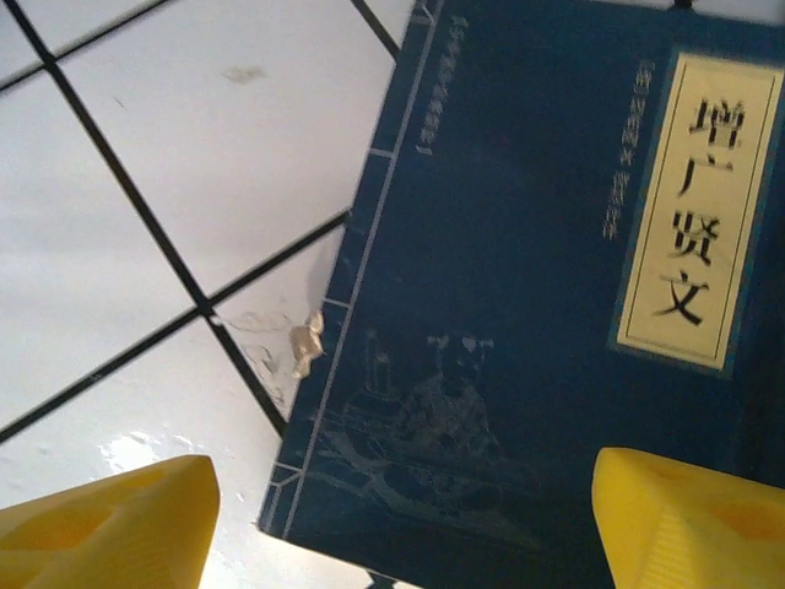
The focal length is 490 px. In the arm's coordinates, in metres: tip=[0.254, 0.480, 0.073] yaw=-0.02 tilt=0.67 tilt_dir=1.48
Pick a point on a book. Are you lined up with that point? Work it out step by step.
Book: at (557, 287)
Going straight down, the gripper lands at: (393, 454)
Gap right in the image ~ 0.048 m
Gap up in the image ~ 0.047 m
Image right, in the arm's axes = (cos(yaw), sin(yaw)) = (cos(-0.02), sin(-0.02)) = (1.000, -0.020)
Image up, in the arm's axes = (-sin(yaw), cos(yaw)) = (0.020, 1.000)
Move = gap right * image right + gap up * image up = 0.048 * (1.000, -0.020) + 0.047 * (0.020, 1.000) = (0.049, 0.046) m
New position = tip + move = (0.254, 0.480) + (0.049, 0.046) = (0.303, 0.526) m
Length of the move = sqrt(0.049**2 + 0.046**2) = 0.067 m
Lined up (within 0.02 m)? 0.067 >= 0.02, so no
